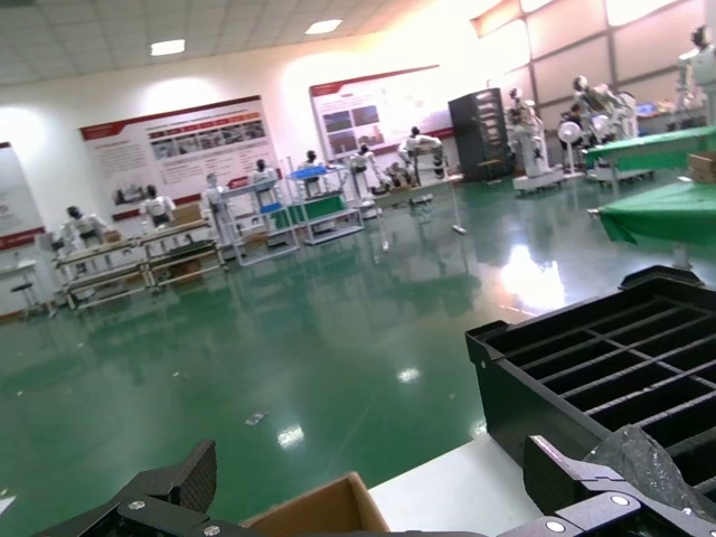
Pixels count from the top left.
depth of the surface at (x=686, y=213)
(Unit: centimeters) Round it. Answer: Looks like 148 centimeters.
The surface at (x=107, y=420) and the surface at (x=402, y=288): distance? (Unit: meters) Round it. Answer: 2.34 meters
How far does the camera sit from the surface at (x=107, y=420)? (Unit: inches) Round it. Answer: I'd say 108 inches.
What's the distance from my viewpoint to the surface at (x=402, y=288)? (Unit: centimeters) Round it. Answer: It's roughly 376 centimeters from the lens.
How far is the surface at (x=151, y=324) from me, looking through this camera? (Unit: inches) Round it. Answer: Roughly 177 inches.
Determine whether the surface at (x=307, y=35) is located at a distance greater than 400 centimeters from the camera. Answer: yes
